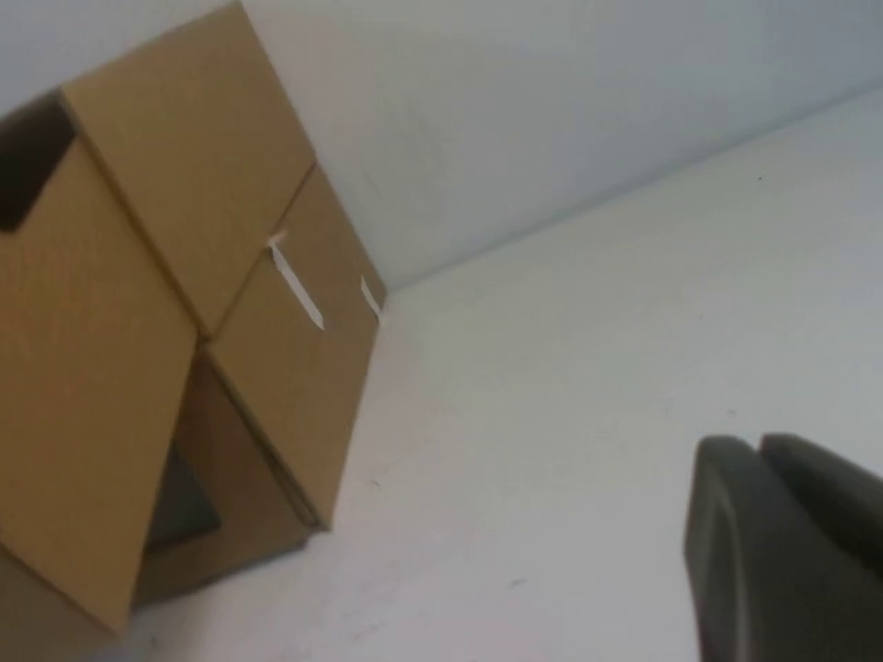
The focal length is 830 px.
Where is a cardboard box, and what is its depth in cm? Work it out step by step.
Location: (178, 179)
Opposite edges: (148, 43), (257, 256)
Size in the image = √((257 − 148)² + (256 − 43)²) = 239 px
Physical size ≈ 14.6 cm
Distance = focal length × physical size ÷ size in the image = 830 × 14.6 ÷ 239 = 50.7 cm
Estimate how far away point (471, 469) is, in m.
0.501
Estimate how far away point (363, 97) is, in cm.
73.0
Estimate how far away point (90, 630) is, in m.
0.309
